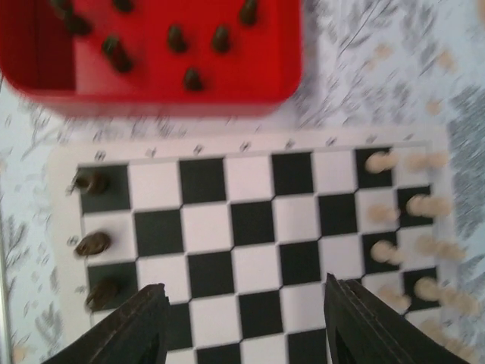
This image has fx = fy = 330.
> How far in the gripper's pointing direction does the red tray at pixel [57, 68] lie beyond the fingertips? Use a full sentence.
Only counting the approach direction, the red tray at pixel [57, 68] is forward of the fingertip plane by 17.7 centimeters.
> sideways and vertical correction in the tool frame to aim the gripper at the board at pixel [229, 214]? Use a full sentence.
The alignment correction needed for the board at pixel [229, 214] in the gripper's frame is 2.1 centimeters left and 6.2 centimeters down.
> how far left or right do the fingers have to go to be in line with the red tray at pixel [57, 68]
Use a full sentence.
Seen from the wrist camera, the red tray at pixel [57, 68] is offset from the fingertips by 14.7 centimeters left.
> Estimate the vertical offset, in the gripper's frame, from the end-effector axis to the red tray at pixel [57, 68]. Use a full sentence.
The gripper's vertical error to the red tray at pixel [57, 68], expressed in its own frame, is 4.7 centimeters up.
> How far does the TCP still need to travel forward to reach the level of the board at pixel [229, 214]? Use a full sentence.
Ignoring sideways offset, the board at pixel [229, 214] is ahead of the fingertips along the gripper's axis by 15.4 centimeters.
